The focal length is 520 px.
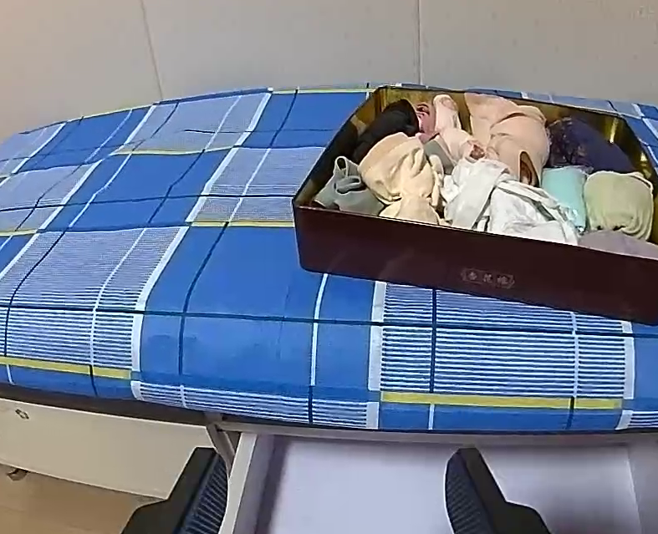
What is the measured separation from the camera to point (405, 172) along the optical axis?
370 mm

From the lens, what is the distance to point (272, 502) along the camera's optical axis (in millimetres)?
480

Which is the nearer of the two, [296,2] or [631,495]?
[631,495]

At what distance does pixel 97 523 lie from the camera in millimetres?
609

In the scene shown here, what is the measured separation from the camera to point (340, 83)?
0.695 m

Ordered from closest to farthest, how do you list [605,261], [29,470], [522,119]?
1. [605,261]
2. [522,119]
3. [29,470]

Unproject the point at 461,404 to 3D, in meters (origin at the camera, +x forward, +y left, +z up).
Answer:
(0.304, -0.082, -0.085)

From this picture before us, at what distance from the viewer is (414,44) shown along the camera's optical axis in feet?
2.131

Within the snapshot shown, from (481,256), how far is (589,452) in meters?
0.332

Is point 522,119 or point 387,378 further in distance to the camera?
point 522,119

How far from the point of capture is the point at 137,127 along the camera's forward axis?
63.7 centimetres

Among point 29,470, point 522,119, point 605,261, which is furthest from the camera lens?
point 29,470

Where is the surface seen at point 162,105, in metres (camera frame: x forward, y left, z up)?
(0.685, 0.236, 0.234)

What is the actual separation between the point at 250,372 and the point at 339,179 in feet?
0.517

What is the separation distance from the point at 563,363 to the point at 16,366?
1.338ft

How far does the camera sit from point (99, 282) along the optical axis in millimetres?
374

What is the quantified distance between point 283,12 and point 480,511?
682 millimetres

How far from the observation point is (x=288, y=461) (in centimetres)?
51.7

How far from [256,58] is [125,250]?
39.9 centimetres

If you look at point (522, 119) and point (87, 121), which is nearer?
point (522, 119)

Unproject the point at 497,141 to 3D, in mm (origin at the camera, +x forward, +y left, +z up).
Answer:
(395, -135, 104)

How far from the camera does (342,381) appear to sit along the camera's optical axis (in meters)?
0.318

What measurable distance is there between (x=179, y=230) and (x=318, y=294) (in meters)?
0.152
